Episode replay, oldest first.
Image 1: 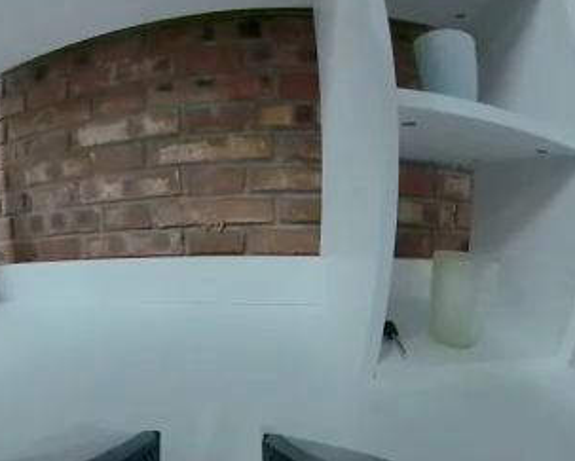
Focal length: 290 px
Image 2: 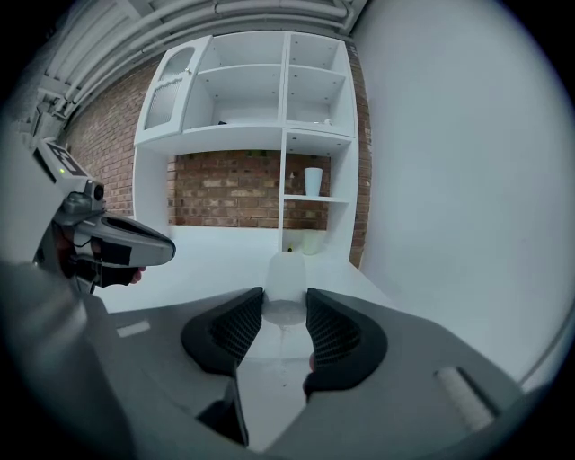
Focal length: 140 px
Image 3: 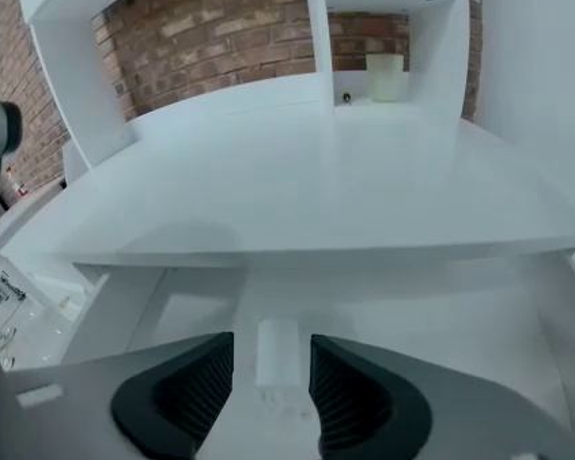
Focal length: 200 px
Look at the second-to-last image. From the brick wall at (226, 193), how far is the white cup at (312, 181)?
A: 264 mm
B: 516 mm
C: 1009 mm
B
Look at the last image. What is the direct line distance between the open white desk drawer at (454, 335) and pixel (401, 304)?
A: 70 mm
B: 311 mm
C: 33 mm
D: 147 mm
A
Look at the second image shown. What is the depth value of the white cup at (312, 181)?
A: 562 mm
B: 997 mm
A
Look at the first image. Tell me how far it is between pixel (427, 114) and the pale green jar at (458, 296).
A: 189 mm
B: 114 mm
A
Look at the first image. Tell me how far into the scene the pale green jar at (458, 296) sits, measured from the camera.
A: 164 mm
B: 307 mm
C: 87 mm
B
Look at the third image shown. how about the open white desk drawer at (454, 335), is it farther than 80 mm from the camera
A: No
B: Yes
B
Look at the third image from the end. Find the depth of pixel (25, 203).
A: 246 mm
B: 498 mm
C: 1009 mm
B
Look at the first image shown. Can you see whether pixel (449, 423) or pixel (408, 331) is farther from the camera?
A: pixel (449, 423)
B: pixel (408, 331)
B
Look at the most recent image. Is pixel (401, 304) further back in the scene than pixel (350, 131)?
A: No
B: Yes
A
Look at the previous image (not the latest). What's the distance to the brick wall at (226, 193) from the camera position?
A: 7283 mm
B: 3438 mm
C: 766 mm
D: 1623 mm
C
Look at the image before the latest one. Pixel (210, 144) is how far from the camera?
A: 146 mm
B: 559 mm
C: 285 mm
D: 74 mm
B
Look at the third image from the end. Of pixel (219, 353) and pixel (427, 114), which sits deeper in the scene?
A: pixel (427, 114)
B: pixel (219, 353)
B
